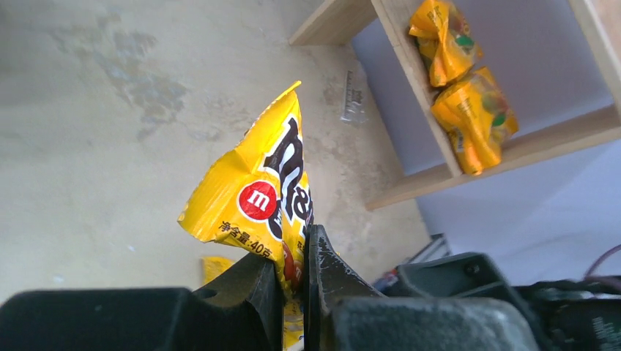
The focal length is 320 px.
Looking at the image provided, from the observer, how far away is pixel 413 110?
2.486 ft

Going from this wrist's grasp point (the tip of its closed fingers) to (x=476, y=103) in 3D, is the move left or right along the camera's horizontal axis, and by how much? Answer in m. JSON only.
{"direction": "right", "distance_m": 0.241}

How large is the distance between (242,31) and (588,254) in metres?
0.792

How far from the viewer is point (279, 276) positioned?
8.4cm

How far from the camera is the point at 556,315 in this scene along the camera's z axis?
0.798 feet

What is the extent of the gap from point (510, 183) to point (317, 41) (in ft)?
1.716

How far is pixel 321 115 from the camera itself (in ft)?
2.164

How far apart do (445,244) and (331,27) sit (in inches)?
23.55

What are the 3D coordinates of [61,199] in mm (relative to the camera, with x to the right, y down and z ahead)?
(-280, 24, 343)

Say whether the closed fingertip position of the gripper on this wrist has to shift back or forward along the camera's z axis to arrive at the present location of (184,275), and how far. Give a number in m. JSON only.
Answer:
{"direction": "forward", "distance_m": 0.253}

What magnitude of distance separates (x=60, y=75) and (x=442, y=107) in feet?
1.671

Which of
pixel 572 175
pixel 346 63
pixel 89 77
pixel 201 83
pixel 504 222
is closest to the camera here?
pixel 89 77

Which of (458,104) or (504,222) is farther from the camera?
(504,222)

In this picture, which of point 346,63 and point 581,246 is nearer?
point 581,246

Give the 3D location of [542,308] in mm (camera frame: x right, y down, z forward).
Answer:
(192, 109, 262)

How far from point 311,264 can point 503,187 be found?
71.9cm

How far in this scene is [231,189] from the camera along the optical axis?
0.089m

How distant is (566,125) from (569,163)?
0.373 feet

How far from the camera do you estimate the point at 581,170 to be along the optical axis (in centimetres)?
58.1

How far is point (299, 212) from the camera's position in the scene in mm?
119

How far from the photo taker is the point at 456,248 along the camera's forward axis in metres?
0.800

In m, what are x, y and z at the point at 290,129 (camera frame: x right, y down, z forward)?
(-0.009, -0.017, 0.110)

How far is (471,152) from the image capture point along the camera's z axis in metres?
0.474

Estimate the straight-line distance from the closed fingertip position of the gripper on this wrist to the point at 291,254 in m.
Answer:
0.046

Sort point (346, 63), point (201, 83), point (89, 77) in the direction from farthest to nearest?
point (346, 63) > point (201, 83) > point (89, 77)

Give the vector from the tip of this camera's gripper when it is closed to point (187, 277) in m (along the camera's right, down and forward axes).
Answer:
(-0.156, 0.103, 0.255)

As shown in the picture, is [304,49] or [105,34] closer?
[105,34]
